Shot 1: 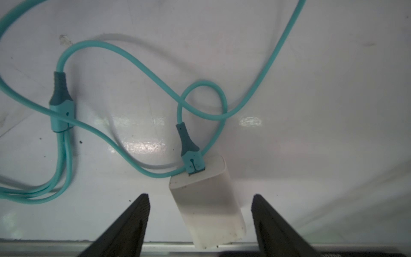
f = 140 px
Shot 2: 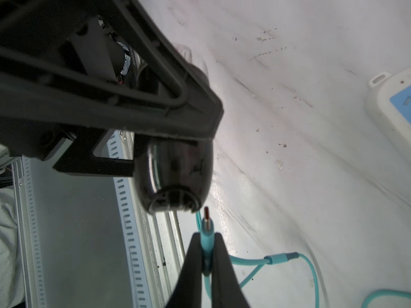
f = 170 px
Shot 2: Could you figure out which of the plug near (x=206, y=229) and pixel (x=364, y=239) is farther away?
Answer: pixel (x=364, y=239)
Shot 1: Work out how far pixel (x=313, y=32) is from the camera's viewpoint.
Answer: 4.0 in
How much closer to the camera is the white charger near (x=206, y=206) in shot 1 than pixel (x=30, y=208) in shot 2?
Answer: 15.9 in
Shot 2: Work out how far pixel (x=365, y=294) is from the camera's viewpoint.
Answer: 7.7 in
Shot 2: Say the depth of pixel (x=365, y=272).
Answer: 7.7 in
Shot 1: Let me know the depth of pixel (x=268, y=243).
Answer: 3.1 in
